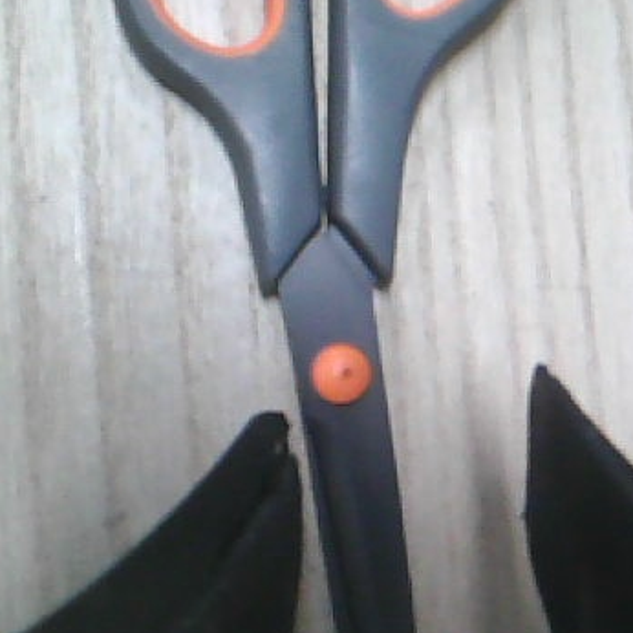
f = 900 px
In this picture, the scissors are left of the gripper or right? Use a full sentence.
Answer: Relative to my fingers, the scissors are on my left.
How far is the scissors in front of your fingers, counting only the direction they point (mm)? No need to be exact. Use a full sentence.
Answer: Looking down the gripper's axis, the fingertips are behind the scissors by 46 mm.
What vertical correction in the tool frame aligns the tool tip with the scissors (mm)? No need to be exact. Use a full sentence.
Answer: In the gripper frame, the vertical correction needed to align with the scissors is 16 mm up.
